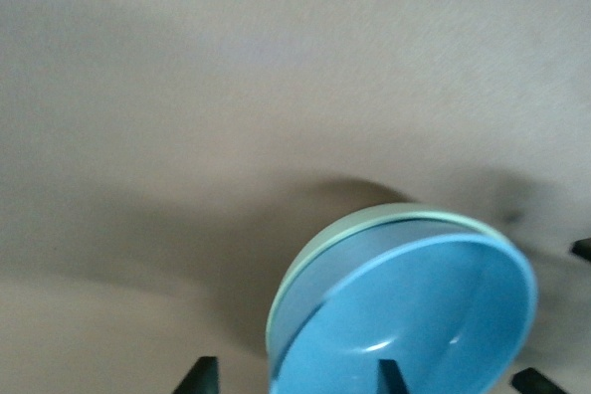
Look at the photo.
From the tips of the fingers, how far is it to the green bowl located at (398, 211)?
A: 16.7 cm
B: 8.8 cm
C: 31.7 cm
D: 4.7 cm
B

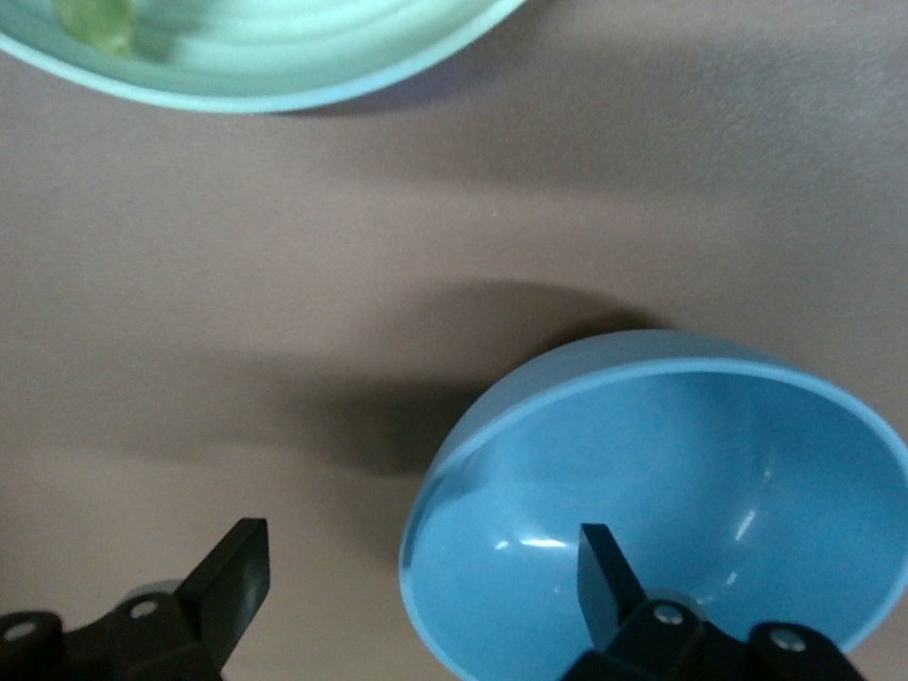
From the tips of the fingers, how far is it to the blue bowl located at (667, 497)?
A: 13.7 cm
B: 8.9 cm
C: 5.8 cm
B

